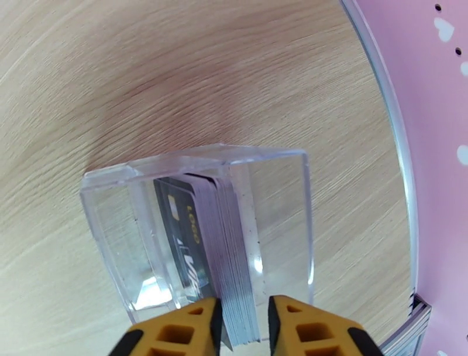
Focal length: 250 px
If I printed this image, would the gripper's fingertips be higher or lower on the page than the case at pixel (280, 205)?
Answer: lower
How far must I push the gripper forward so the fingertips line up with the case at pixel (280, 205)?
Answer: 86 mm
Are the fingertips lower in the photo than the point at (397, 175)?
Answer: yes
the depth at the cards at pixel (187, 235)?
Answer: 101 mm
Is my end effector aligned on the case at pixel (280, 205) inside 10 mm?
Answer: no
